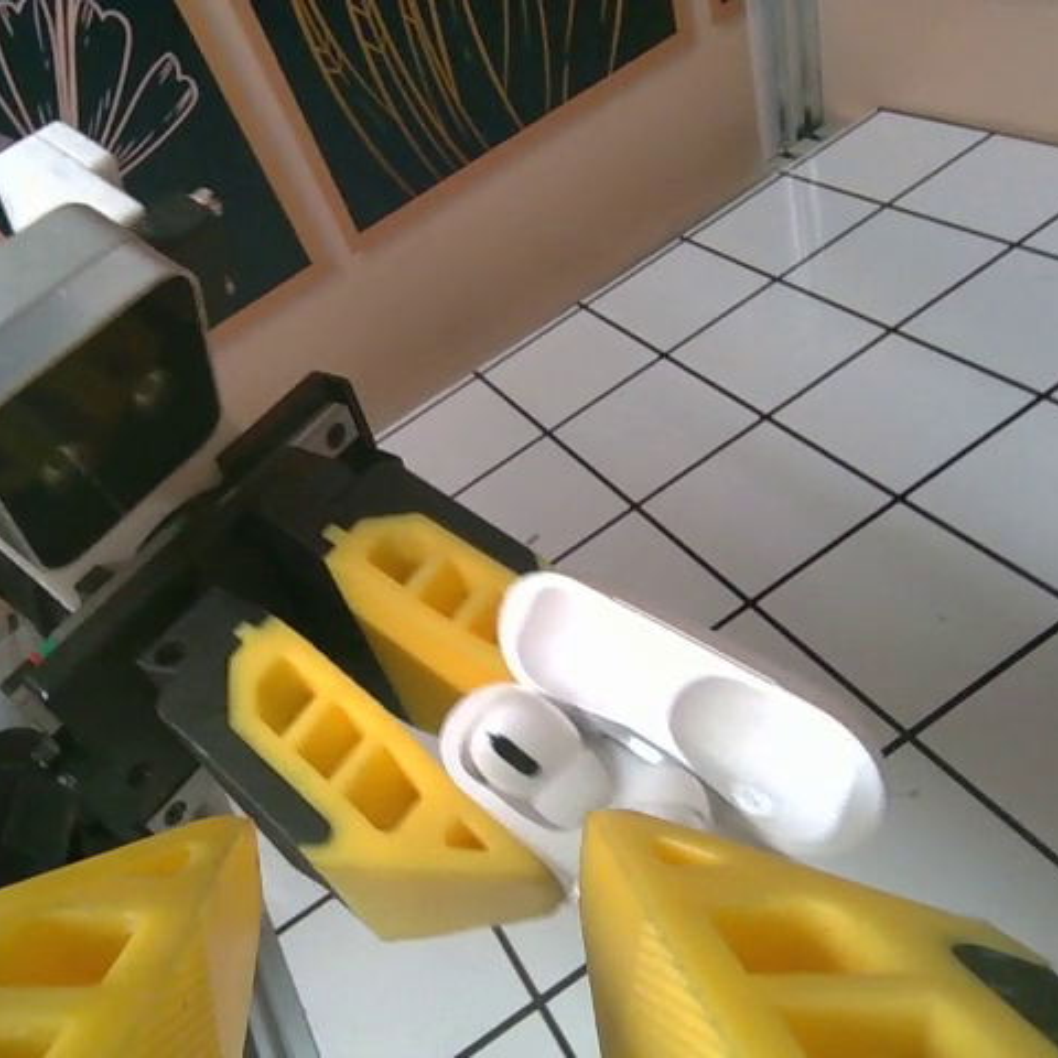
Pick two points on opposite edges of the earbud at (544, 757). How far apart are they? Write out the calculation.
Actual size ≈ 1.3 cm
Edge pixels: (515, 797), (572, 721)
Size in pixels = √((572 − 515)² + (797 − 721)²) = 95 px
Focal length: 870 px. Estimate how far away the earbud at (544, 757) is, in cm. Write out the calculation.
Depth = focal length × actual size ÷ size in pixels = 870 × 1.3 ÷ 95 = 11.9 cm
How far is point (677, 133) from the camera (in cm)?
73.9
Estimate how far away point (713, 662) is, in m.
0.12
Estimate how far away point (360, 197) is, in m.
0.65
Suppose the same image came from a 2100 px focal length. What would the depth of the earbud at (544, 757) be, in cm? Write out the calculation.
Depth = focal length × actual size ÷ size in pixels = 2100 × 1.3 ÷ 95 = 28.7 cm
